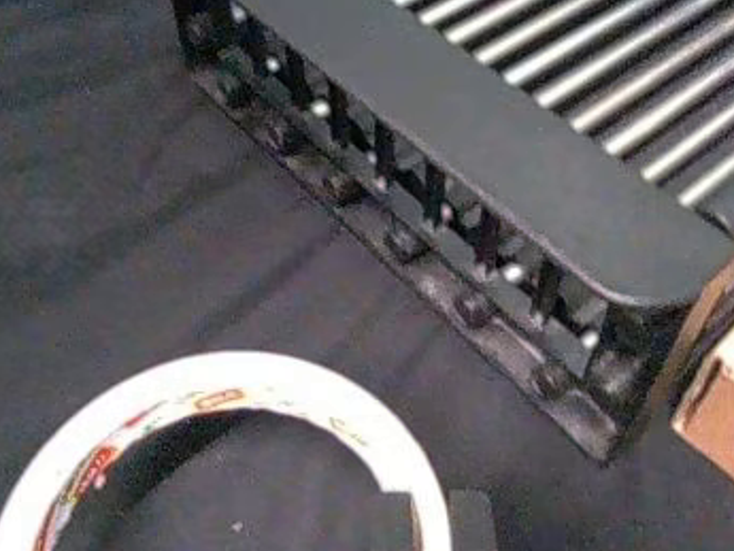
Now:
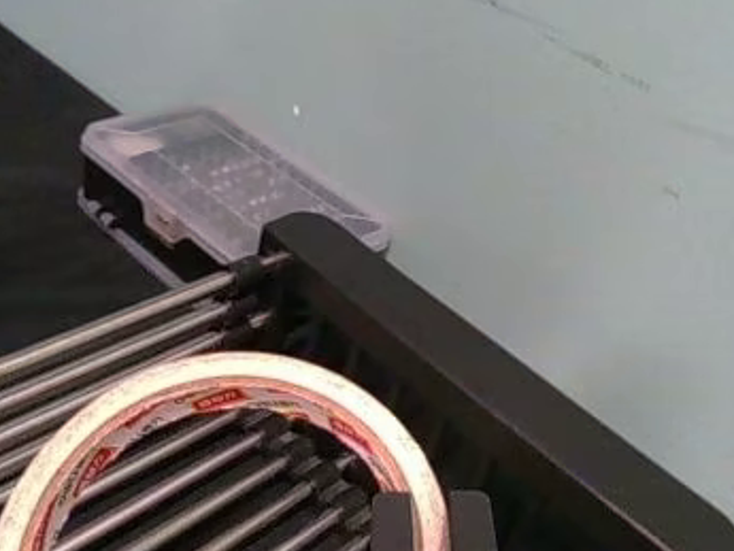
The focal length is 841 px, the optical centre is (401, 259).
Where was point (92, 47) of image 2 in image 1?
out of view
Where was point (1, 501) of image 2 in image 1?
out of view
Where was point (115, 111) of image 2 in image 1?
out of view
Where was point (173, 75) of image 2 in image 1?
out of view
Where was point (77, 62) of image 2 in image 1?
out of view
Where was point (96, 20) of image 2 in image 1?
out of view
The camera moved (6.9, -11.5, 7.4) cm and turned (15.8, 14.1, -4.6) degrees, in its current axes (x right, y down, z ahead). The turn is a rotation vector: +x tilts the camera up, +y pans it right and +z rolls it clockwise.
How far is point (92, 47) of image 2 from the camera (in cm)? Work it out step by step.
In image 1: out of view, so can't triangulate
Estimated depth: about 58.9 cm
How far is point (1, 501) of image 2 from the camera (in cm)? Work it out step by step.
In image 1: out of view, so can't triangulate
Estimated depth: about 30.2 cm
